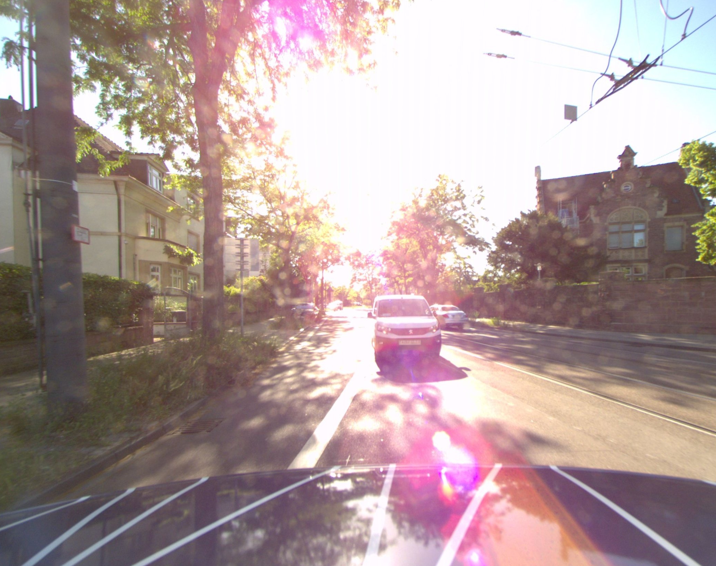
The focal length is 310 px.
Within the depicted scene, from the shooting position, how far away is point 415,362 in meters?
8.35

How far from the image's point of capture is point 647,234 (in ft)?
98.2

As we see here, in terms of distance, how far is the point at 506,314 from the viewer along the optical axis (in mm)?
22352

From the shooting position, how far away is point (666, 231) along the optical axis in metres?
31.8

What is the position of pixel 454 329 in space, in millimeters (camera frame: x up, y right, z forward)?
(-2924, 6160, 18969)

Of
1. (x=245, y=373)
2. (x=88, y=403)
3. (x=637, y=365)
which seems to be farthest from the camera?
(x=637, y=365)

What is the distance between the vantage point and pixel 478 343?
1182 centimetres

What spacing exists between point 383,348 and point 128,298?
7975mm

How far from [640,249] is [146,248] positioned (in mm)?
42912

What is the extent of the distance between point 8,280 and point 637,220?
43.6 meters

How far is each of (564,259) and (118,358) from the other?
28.3m

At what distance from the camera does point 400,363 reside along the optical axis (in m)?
8.34

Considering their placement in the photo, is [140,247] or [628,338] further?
[140,247]

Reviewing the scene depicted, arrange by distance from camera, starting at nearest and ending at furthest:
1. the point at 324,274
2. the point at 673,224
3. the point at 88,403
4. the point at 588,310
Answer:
the point at 88,403, the point at 588,310, the point at 673,224, the point at 324,274

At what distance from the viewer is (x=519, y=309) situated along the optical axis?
67.5ft

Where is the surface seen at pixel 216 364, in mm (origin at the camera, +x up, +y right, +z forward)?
(-1735, -2920, 6858)

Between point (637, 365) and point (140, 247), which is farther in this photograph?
point (140, 247)

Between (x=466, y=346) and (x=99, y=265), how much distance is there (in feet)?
62.8

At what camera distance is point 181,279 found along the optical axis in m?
22.0

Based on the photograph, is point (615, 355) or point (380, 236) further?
point (380, 236)

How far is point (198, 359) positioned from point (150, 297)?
614 cm

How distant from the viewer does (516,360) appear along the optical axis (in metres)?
8.23

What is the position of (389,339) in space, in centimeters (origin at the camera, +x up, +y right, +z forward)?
(-148, 85, 792)
